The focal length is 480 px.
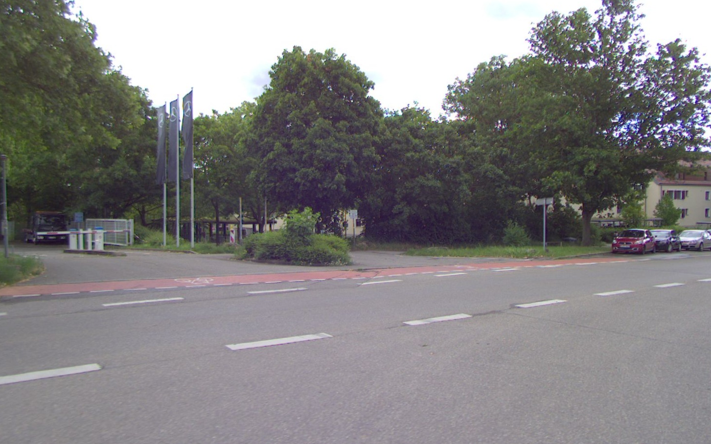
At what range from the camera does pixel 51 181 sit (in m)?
44.2

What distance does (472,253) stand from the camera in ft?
81.0

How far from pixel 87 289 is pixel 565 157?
31302 millimetres

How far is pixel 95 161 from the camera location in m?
38.9

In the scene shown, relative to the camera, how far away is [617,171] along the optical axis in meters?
33.1

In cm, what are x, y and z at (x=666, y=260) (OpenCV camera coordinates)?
(1310, 159, 2162)

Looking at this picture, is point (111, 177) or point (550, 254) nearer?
point (550, 254)

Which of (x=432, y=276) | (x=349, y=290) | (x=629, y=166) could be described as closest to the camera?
(x=349, y=290)

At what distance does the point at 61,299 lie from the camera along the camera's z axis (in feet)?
28.8

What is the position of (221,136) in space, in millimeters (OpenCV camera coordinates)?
(-11769, -7179, 41433)

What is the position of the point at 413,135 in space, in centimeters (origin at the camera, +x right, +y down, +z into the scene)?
(399, -590, 3450)

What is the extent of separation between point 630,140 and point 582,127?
10.0 ft

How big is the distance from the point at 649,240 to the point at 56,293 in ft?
113

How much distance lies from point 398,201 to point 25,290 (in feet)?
77.2

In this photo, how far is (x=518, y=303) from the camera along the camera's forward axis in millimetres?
9625

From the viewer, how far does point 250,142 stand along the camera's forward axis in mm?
29683

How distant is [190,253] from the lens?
21051 mm

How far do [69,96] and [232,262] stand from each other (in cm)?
706

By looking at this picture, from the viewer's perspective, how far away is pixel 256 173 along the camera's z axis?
94.9ft

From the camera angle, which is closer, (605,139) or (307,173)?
(307,173)

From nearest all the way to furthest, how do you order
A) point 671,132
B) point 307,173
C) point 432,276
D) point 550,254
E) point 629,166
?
point 432,276
point 550,254
point 307,173
point 671,132
point 629,166

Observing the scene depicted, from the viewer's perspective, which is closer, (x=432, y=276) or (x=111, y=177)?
(x=432, y=276)

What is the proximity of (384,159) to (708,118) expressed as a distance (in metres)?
19.0
